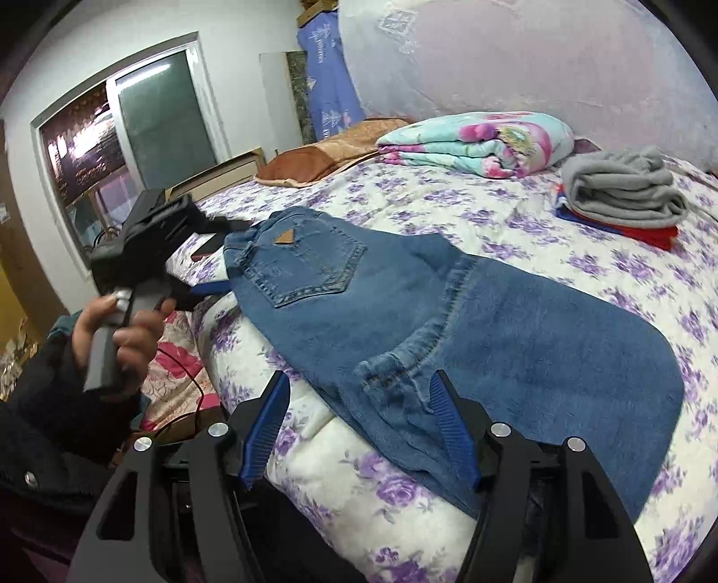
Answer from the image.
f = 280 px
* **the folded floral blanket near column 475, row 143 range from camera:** 18.7 inches.
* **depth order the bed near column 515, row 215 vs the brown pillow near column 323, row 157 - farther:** The brown pillow.
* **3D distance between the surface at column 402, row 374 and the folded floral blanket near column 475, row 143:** 21.2 inches.
